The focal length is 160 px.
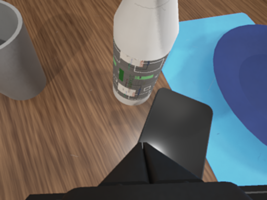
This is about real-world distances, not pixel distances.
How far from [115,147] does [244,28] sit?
28.1 cm

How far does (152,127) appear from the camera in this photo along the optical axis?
0.595 feet

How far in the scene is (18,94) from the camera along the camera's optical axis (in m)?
0.171

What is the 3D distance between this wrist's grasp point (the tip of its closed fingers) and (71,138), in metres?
0.080

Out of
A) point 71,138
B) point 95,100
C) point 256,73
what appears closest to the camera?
point 71,138

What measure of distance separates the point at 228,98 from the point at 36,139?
0.749 feet

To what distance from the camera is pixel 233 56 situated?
0.810 feet

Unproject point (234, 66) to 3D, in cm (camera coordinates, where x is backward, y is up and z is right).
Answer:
(-24.1, 5.0, 15.3)

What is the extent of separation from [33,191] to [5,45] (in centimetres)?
13.1

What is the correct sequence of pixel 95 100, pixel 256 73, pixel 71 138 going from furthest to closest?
pixel 256 73 → pixel 95 100 → pixel 71 138

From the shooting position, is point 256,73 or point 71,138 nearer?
point 71,138

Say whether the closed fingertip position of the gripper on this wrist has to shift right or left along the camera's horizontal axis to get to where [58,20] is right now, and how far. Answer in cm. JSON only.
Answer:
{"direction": "left", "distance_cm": 12.7}

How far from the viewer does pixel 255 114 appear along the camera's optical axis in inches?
8.18

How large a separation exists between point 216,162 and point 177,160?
0.050 m

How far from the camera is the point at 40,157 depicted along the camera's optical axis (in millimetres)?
162

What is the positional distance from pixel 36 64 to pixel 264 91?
300mm

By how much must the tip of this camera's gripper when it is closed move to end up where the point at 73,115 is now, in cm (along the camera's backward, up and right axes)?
(-3.5, 2.9, -7.9)

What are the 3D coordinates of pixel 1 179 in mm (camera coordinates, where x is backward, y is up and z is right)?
(-150, -75, -125)

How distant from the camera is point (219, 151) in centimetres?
18.7

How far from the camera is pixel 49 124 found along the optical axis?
17.8 centimetres

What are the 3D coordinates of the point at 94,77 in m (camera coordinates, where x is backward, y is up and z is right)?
(-0.212, 0.030, -0.052)

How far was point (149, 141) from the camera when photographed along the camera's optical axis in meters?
0.174

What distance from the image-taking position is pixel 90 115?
0.617ft

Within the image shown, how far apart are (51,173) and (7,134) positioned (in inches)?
2.52

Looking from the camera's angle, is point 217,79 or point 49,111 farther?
point 217,79
